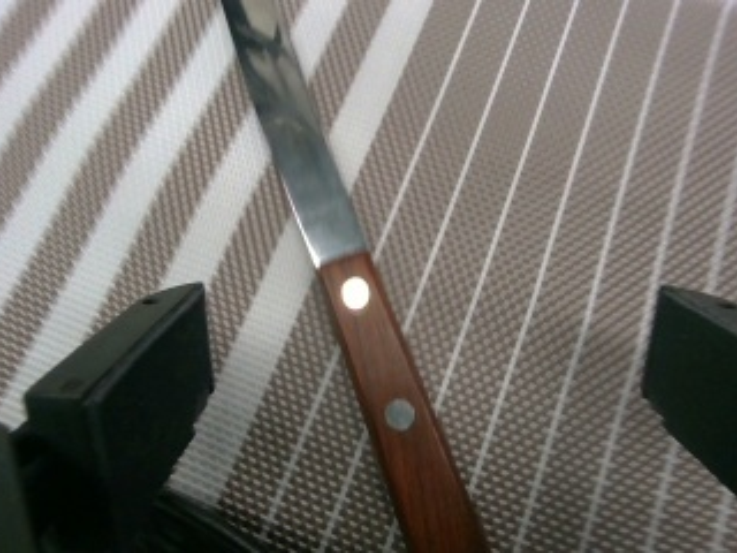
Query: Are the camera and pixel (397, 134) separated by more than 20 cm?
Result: No.
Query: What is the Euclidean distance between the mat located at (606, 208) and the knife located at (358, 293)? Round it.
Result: 6 cm.
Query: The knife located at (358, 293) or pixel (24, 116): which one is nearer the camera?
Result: The knife located at (358, 293).
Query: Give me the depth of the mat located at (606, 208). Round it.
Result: 12 cm.
